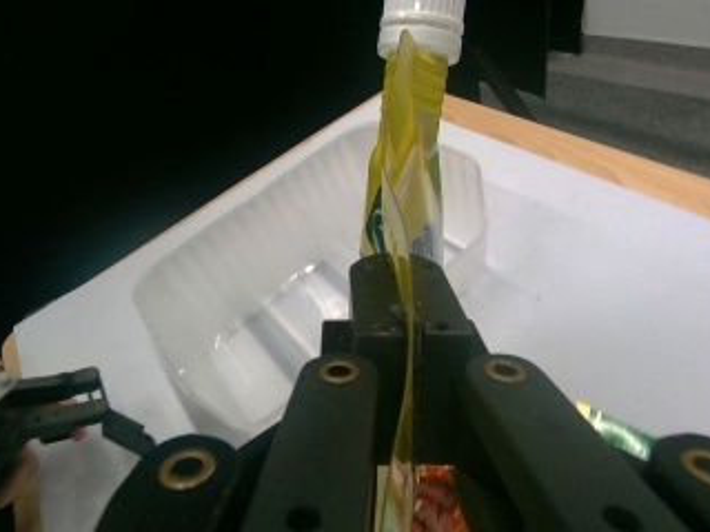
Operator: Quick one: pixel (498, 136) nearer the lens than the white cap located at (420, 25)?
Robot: Nope.
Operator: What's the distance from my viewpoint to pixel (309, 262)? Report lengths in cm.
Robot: Approximately 42.9 centimetres.
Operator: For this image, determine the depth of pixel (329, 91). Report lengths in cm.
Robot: Approximately 152.6 centimetres.
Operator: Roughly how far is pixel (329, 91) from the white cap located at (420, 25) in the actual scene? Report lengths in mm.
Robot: Approximately 1496 millimetres.
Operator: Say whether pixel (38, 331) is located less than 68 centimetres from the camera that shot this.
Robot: Yep.
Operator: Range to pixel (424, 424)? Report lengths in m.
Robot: Approximately 0.081 metres.
